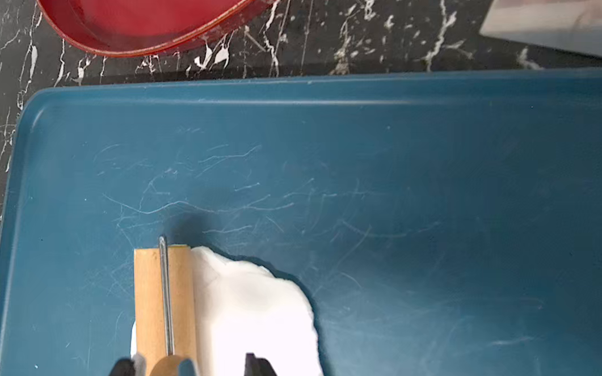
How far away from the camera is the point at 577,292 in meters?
0.159

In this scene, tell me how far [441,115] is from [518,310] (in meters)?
0.070

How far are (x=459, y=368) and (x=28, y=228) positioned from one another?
0.280 m

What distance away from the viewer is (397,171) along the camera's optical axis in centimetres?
17.7

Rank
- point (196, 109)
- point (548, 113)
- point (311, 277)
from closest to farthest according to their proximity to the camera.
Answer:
point (548, 113), point (311, 277), point (196, 109)

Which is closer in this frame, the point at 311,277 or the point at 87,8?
the point at 311,277

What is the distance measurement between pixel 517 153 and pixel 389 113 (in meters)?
0.045

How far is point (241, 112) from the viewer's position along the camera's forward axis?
0.664 feet

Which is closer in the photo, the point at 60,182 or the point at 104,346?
the point at 104,346

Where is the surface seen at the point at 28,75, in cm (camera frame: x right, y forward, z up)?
(-23.4, 27.6, 9.0)

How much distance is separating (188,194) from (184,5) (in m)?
0.111

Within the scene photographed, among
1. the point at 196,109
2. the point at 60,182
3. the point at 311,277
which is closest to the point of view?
the point at 311,277

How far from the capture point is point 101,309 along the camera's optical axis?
225 mm

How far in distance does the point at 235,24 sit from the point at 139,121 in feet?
0.272

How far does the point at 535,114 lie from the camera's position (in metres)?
0.165

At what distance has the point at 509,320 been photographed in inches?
6.46

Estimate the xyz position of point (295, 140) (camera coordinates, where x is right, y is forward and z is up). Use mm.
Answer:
(-5, 192, 22)

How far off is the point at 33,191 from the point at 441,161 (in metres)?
0.274

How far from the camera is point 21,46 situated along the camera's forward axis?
0.925ft

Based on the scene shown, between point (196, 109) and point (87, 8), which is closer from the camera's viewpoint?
point (196, 109)

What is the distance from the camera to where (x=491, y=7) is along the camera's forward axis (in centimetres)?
17.4

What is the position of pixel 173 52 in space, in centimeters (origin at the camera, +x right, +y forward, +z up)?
(-7.8, 21.7, 7.7)

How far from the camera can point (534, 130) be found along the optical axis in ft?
0.541
